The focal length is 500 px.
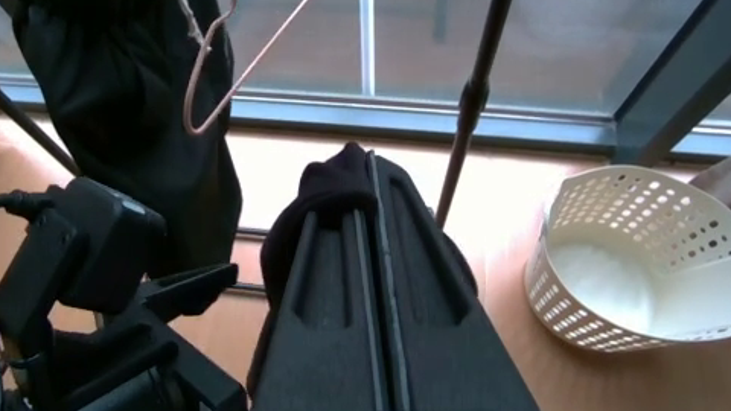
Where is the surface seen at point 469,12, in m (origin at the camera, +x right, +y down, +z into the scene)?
(0.253, -0.468, 1.209)

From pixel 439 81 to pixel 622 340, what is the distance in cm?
82.3

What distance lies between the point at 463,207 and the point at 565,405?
559 millimetres

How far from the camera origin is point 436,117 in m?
1.53

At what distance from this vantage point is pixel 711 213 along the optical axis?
1.10 meters

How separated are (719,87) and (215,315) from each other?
129.3cm

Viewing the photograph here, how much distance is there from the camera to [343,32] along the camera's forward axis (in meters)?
1.32

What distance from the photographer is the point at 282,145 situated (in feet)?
5.18

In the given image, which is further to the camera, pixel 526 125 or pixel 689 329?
pixel 526 125

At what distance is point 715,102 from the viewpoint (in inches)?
43.70

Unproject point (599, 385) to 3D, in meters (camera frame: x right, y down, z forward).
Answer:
(0.561, 0.434, 1.237)

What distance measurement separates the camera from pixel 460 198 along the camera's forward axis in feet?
4.80

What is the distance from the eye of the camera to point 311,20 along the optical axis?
1293 millimetres

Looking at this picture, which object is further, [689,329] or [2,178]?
[2,178]

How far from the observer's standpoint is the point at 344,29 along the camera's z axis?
1.31 m

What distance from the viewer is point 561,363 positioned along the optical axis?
1.26 m

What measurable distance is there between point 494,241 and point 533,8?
1.991 feet

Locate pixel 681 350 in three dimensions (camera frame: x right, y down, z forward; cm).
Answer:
(76.8, 35.4, 126.4)

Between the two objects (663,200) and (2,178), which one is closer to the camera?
(663,200)

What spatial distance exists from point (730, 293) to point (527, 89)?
0.70 metres

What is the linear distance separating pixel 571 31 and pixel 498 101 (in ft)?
1.06
